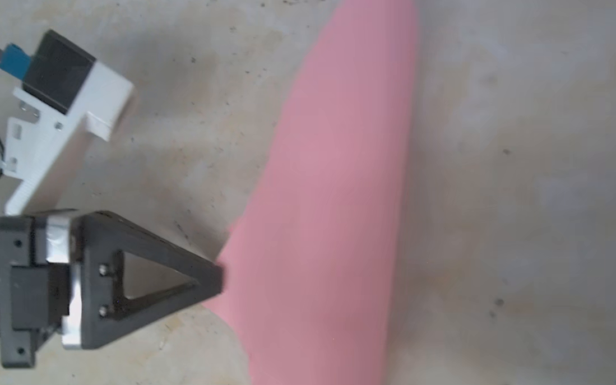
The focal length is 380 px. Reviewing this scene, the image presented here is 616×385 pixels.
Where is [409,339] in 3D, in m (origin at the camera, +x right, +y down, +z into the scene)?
(0.051, 0.071, 0.194)

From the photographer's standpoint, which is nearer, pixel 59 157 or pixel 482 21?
pixel 59 157

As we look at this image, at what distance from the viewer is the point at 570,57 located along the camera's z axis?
20.8 centimetres

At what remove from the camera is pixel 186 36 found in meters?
0.281

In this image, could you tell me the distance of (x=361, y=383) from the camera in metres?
0.193

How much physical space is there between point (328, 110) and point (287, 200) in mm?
54

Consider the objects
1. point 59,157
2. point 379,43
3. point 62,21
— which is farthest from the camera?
point 62,21

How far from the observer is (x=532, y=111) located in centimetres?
20.6

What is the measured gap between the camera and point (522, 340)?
0.597 ft

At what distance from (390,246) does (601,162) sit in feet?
0.314

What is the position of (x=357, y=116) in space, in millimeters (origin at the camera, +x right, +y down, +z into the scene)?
(26, -37, 226)

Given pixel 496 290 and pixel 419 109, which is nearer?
pixel 496 290

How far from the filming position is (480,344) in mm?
186

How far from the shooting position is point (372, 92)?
22.6 cm

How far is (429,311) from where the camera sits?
19.5 cm

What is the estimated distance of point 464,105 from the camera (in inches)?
8.49

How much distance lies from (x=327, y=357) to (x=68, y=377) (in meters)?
0.201

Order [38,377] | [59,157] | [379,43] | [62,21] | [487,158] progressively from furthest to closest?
[62,21], [38,377], [379,43], [487,158], [59,157]

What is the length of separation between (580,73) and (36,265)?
26.5 centimetres

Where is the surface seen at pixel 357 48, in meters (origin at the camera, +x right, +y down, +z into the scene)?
(0.026, -0.074, 0.236)

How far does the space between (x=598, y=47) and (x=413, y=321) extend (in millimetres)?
145

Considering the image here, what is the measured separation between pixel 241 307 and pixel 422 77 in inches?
6.20

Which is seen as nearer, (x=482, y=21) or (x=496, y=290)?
(x=496, y=290)
